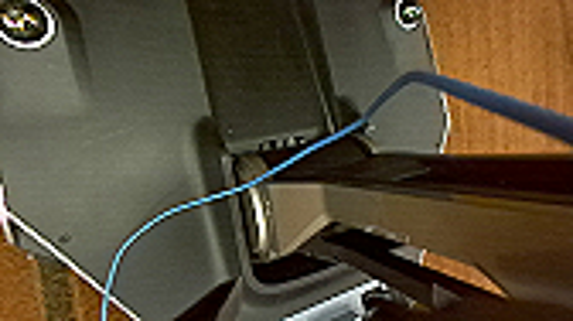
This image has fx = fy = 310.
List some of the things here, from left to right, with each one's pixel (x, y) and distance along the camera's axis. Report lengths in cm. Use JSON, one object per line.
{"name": "gray plastic base", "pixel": [104, 128], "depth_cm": 34.8}
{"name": "blue cable", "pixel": [547, 121], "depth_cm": 9.0}

